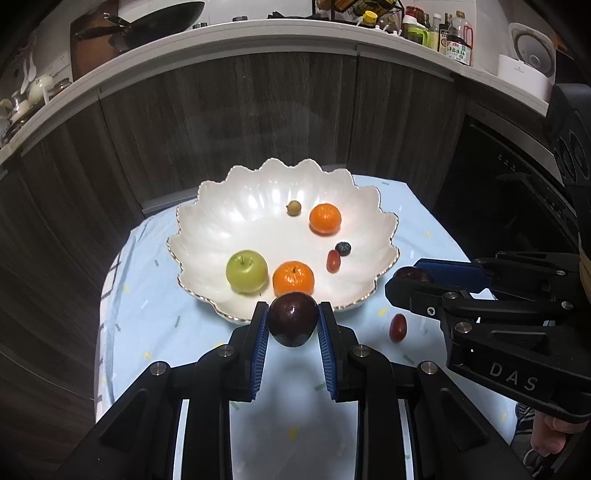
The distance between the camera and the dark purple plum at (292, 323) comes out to 4.0 inches.
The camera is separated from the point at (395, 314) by 9.8 inches.
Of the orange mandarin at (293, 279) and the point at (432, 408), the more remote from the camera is the orange mandarin at (293, 279).
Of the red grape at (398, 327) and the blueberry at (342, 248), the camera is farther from the blueberry.
